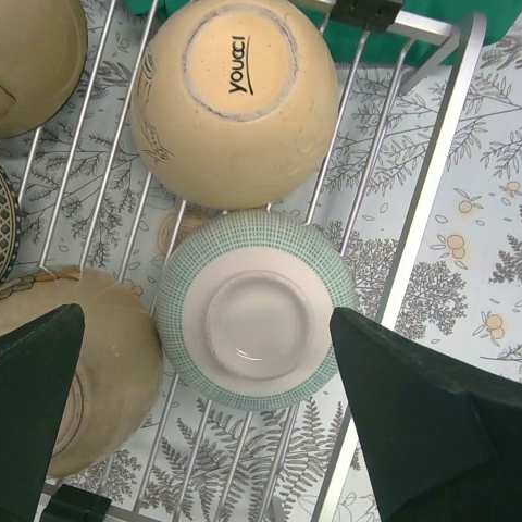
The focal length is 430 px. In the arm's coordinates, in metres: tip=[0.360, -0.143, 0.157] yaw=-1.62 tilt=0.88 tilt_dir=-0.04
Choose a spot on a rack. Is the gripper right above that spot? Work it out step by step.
Rack: pixel (463, 37)
Where the gripper would land: (207, 306)
Gap right in the image ≈ 0.113 m
Gap up in the image ≈ 0.121 m
Image right, in the arm's axes = (cos(yaw), sin(yaw)) = (cos(-1.62), sin(-1.62)) = (-0.049, -0.999)
Image up, in the arm's axes = (-sin(yaw), cos(yaw)) = (0.999, -0.049)
Move = gap right × image right + gap up × image up = 0.113 × (-0.049, -0.999) + 0.121 × (0.999, -0.049) = (0.115, -0.119) m
New position = tip + move = (0.360, -0.143) + (0.115, -0.119) = (0.475, -0.262) m
Length of the move = √(0.115² + (-0.119)²) = 0.165 m
Lined up (within 0.02 m)? 0.165 ≥ 0.02, so no
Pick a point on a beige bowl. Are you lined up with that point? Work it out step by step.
Beige bowl: pixel (234, 102)
Where the gripper would land: (207, 306)
Gap right in the image ≈ 0.011 m
Gap up in the image ≈ 0.086 m
Image right, in the arm's axes = (cos(yaw), sin(yaw)) = (cos(-1.62), sin(-1.62)) = (-0.049, -0.999)
Image up, in the arm's axes = (-sin(yaw), cos(yaw)) = (0.999, -0.049)
Move = gap right × image right + gap up × image up = 0.011 × (-0.049, -0.999) + 0.086 × (0.999, -0.049) = (0.085, -0.015) m
New position = tip + move = (0.360, -0.143) + (0.085, -0.015) = (0.445, -0.158) m
Length of the move = √(0.085² + (-0.015)²) = 0.086 m
Lined up (within 0.02 m)? 0.086 ≥ 0.02, so no
